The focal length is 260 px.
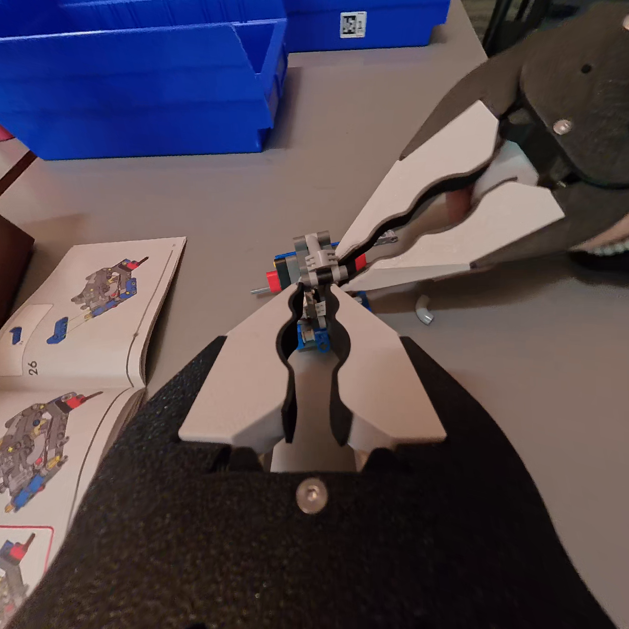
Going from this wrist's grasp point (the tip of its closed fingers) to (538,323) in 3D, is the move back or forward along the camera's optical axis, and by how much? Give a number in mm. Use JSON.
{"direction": "forward", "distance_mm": 25}

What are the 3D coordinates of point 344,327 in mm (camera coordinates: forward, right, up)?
(101, 11, -5)

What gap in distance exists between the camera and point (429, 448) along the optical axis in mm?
62

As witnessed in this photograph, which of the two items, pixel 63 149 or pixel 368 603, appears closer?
pixel 368 603

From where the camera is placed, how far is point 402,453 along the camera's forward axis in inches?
2.41

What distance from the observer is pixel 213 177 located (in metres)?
0.276

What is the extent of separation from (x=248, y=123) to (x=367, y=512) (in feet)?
1.045

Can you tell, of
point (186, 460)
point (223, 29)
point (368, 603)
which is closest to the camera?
point (368, 603)

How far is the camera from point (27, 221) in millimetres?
261

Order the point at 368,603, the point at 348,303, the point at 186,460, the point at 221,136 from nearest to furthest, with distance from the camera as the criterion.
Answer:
the point at 368,603 < the point at 186,460 < the point at 348,303 < the point at 221,136

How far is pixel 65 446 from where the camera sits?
0.471 ft

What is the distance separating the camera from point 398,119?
11.99 inches

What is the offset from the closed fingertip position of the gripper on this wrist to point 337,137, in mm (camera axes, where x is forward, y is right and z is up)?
(143, 25, 184)

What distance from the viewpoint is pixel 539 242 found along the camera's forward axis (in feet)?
0.374

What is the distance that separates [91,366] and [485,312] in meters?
0.266

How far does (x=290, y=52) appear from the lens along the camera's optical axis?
1.569 ft

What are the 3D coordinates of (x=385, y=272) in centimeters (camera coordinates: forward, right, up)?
(13.4, 3.6, 2.2)

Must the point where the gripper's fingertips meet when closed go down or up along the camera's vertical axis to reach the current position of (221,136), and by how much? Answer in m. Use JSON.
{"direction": "up", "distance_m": 0.171}

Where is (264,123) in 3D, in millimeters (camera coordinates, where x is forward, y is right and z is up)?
(261, -50, 188)

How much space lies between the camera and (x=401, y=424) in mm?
67

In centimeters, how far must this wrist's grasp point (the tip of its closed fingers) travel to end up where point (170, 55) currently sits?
23.3

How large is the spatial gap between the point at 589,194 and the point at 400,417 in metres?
0.125

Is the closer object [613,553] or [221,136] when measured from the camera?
[613,553]

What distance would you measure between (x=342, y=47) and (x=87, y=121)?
0.441 meters

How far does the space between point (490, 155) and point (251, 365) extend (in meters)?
0.137

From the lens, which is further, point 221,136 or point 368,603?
point 221,136

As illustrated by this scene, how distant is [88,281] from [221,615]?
251 mm
